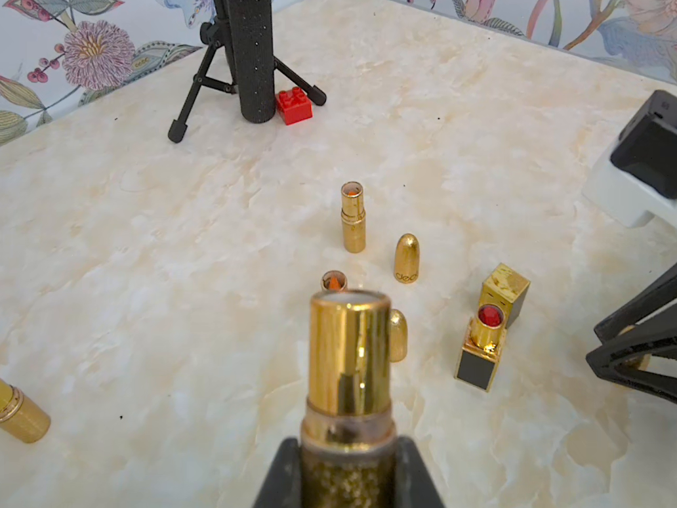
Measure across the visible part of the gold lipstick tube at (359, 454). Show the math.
Real size ≈ 1.8 cm
Edge pixels: (300, 453), (393, 456)
Size in the image = √((393 − 300)² + (456 − 453)²) = 93 px
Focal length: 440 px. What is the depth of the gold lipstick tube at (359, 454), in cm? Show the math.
Depth = focal length × real size / size in the image = 440 × 1.8 / 93 = 8.5 cm
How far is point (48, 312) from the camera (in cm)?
34.1
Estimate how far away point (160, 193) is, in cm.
42.7
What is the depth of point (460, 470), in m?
0.25
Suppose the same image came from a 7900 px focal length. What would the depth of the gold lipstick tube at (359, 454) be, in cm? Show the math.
Depth = focal length × real size / size in the image = 7900 × 1.8 / 93 = 152.9 cm
